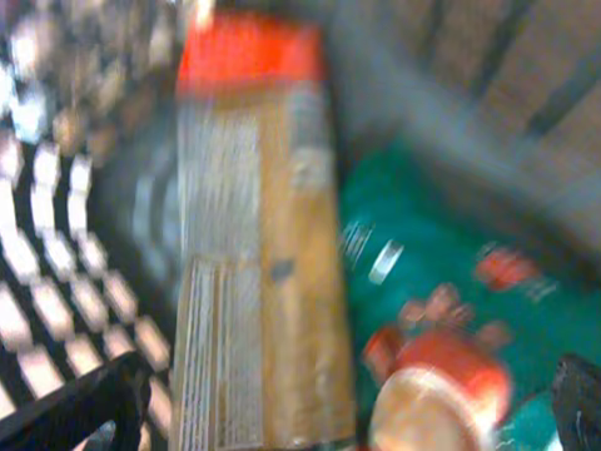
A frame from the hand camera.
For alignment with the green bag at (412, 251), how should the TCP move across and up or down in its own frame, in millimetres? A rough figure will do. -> Right: 29 millimetres, then down: 24 millimetres.
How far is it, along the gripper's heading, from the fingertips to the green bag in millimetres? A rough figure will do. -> Approximately 104 millimetres.
